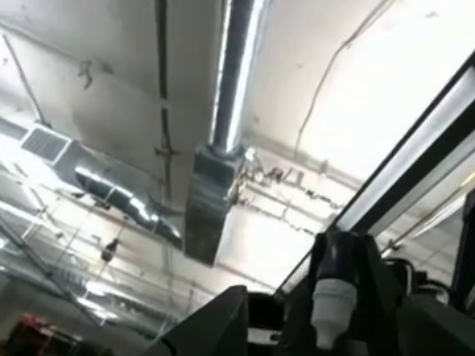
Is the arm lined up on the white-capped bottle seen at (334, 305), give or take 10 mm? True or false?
false

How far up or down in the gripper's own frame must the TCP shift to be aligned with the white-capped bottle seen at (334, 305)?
down 26 mm

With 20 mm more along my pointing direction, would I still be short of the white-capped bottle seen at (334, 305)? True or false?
true

